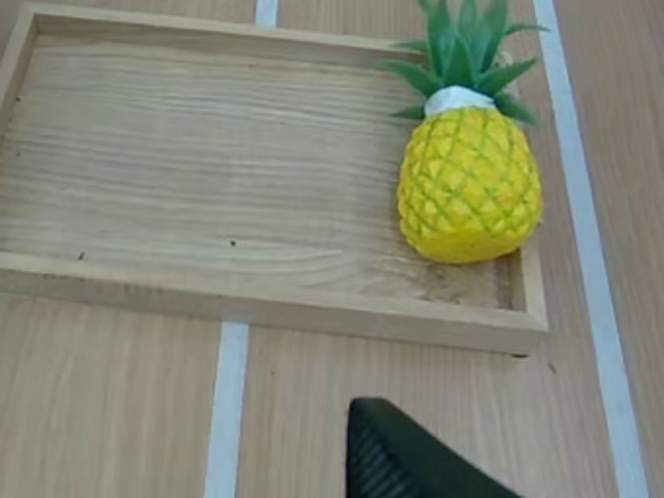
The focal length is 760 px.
is the surface at x=34, y=250 closer than 800 mm to the camera
=> yes
Estimate how far from the lens the surface at x=288, y=249 is.
=> 346 mm
From this vantage point, how far off is the surface at x=547, y=280?
=> 368 mm
in the picture how much farther away the surface at x=651, y=166 is than the surface at x=4, y=151
=> 64 mm
How far from the camera would you say the surface at x=249, y=151 is?
=> 370 mm
